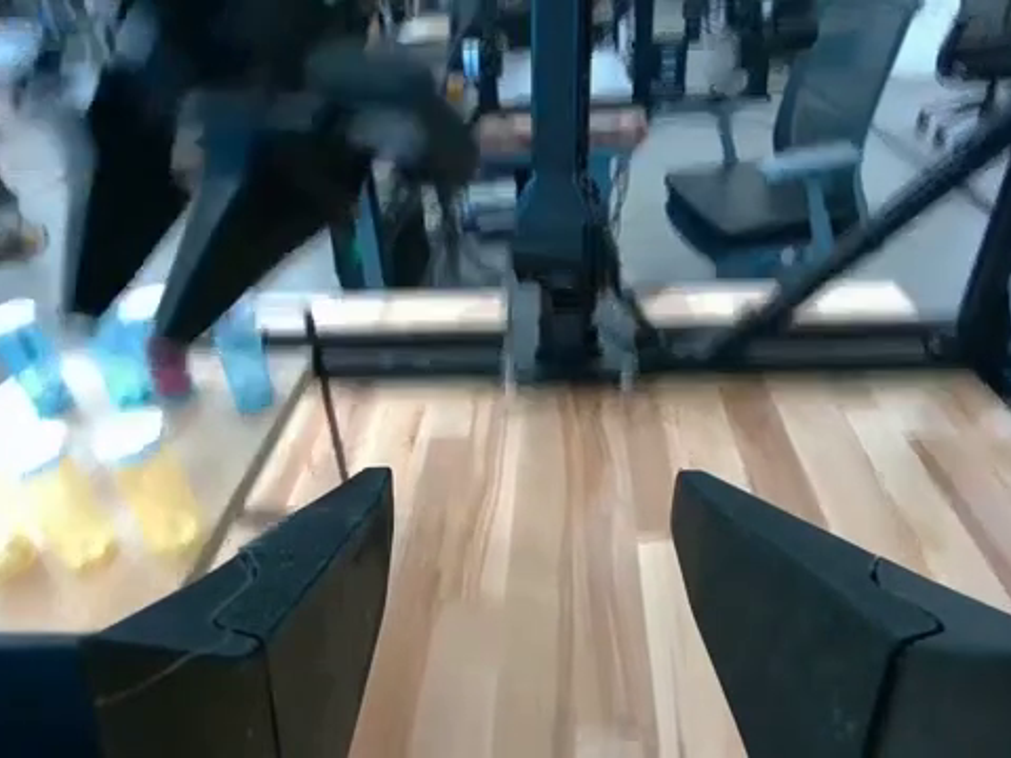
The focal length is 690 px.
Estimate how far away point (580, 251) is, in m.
0.579
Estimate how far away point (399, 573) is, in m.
0.460
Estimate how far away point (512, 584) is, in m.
0.446
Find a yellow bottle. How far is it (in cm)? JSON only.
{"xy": [131, 453], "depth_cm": 27.4}
